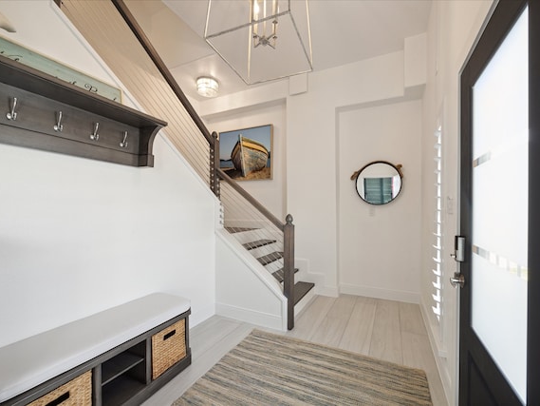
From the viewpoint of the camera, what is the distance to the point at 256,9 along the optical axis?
74.9 inches

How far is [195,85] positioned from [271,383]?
4.17 m

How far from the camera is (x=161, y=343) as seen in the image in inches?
64.8

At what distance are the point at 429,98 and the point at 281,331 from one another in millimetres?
2889

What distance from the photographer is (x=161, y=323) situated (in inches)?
64.2

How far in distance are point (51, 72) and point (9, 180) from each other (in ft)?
2.45

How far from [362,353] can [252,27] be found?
2912mm

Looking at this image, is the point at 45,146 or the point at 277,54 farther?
the point at 277,54

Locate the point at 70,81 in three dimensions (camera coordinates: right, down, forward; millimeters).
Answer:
(-1381, -846, 1677)

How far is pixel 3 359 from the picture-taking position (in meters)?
1.17

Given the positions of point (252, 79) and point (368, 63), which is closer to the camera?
point (368, 63)

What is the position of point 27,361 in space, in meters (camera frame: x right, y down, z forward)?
(-1.14, 0.75, 1.15)

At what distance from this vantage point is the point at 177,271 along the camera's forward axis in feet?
7.45

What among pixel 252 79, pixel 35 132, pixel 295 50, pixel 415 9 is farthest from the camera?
pixel 252 79

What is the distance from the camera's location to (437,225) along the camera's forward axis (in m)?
1.69

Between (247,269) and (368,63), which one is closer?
(247,269)

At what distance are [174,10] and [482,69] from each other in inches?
116

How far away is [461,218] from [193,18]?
3181 millimetres

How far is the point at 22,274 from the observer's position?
135 cm

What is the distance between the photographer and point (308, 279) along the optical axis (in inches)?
132

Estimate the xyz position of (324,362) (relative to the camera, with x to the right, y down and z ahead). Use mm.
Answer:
(443, 1285, 1819)

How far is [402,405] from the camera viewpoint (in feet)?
4.60

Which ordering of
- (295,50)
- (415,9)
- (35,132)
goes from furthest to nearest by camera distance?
(295,50) → (415,9) → (35,132)
